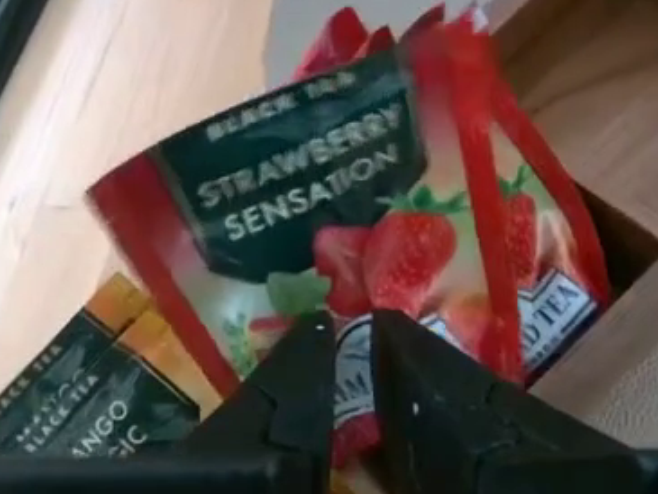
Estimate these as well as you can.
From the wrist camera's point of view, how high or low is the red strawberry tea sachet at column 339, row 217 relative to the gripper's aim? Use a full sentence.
Viewed through the wrist-mounted camera, the red strawberry tea sachet at column 339, row 217 is displaced vertically from the gripper's boresight by 0.020 m up.
